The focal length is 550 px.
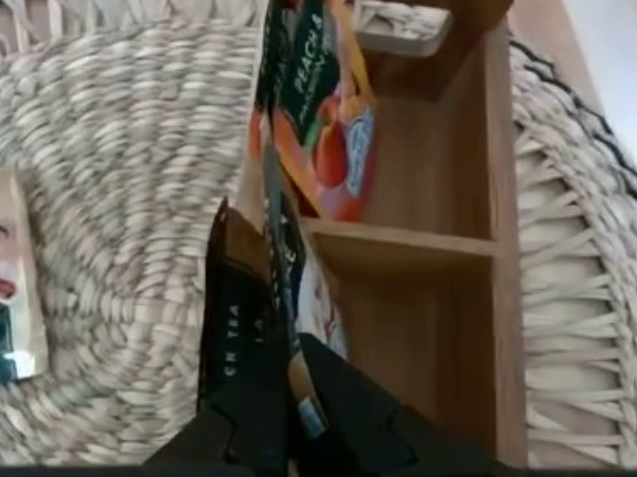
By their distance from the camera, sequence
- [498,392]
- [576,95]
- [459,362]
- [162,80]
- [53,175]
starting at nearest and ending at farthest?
1. [498,392]
2. [459,362]
3. [53,175]
4. [162,80]
5. [576,95]

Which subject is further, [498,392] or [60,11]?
[60,11]

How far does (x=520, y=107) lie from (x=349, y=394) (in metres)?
0.194

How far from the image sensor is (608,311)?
0.215m

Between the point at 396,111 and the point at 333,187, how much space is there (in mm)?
57

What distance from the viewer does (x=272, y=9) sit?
0.468 ft

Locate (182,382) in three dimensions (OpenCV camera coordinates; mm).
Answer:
(-45, 48, 176)

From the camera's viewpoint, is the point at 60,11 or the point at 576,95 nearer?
the point at 60,11

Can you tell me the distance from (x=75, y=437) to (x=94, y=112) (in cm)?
12.2

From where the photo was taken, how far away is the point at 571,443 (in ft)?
0.636

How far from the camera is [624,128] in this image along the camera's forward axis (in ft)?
0.819

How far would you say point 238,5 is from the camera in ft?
0.785

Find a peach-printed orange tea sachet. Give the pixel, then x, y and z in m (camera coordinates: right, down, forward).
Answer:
(321, 117), at (0.000, -0.034, 0.162)

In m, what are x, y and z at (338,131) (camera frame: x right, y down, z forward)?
(0.005, -0.032, 0.171)

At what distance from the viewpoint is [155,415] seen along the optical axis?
0.171 meters

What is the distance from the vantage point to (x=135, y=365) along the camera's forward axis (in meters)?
0.176

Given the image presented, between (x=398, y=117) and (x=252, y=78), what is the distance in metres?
0.062

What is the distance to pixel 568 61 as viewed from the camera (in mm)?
258

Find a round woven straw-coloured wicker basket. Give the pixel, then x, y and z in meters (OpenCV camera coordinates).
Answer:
(87, 179), at (-0.087, -0.022, 0.198)
